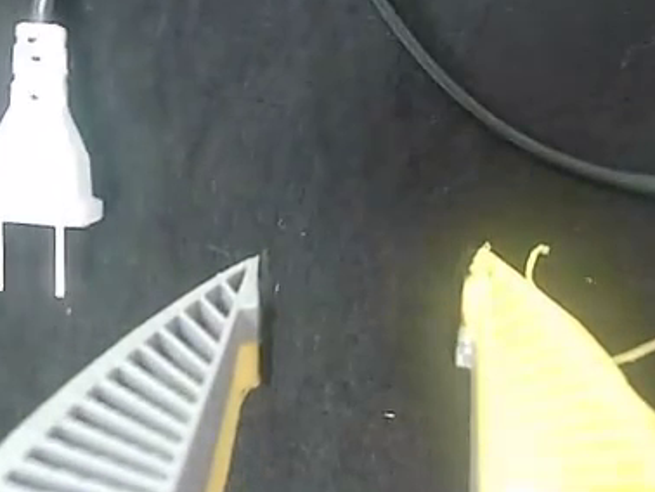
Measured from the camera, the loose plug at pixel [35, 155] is 15.5 centimeters away.
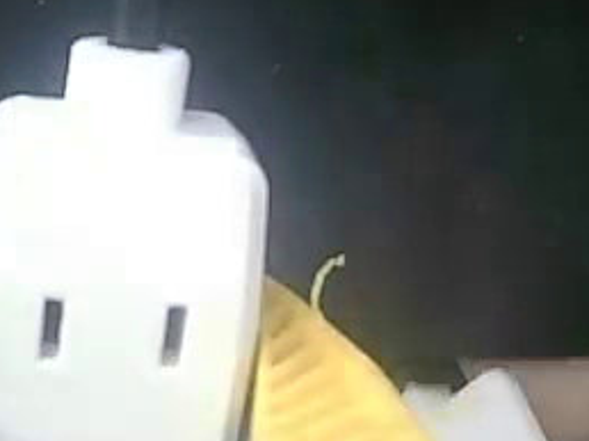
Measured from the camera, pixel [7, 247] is 10.2 centimeters away.
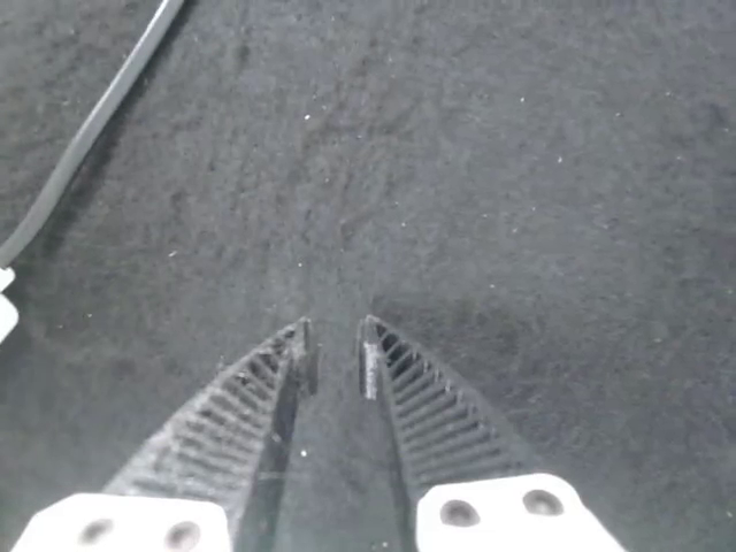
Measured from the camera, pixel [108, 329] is 14.8 centimeters away.
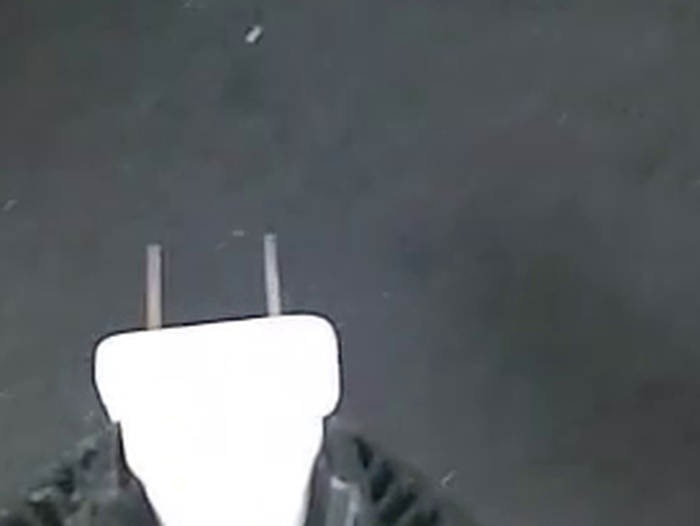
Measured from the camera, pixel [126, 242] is 19.6 centimeters away.
